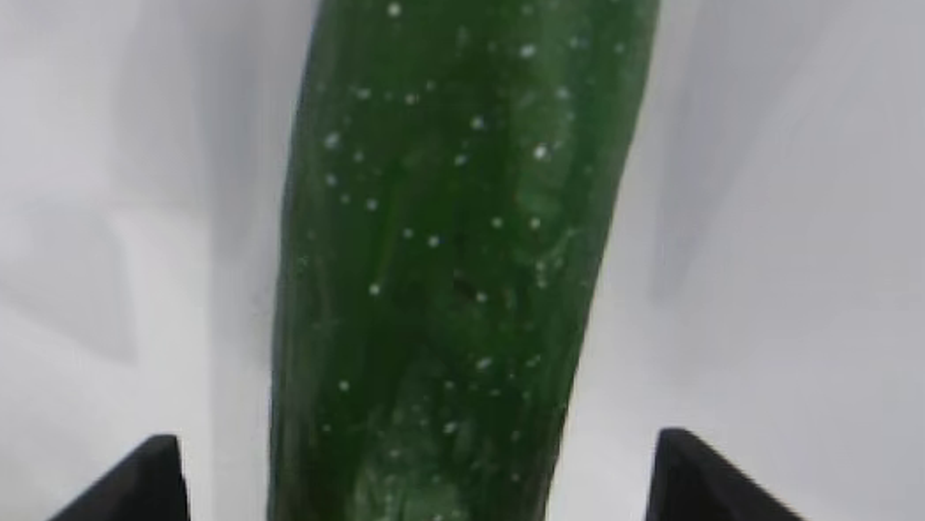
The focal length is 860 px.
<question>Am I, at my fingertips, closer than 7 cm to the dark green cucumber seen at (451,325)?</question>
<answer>yes</answer>
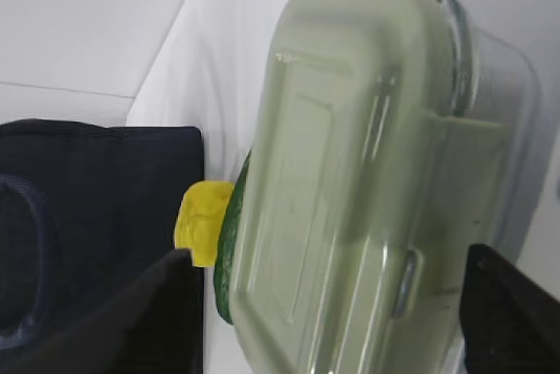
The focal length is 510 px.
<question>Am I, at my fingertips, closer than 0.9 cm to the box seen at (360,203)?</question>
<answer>no</answer>
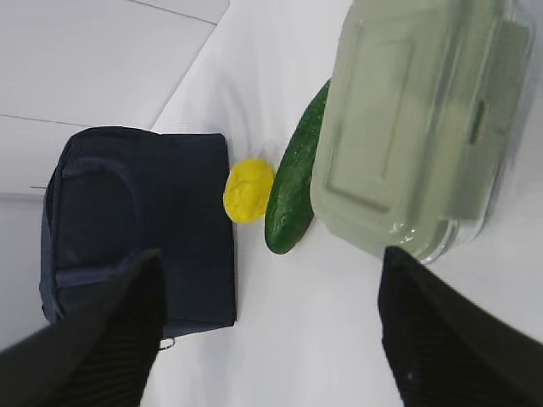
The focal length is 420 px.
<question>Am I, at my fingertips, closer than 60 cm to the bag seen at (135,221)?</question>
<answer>yes</answer>
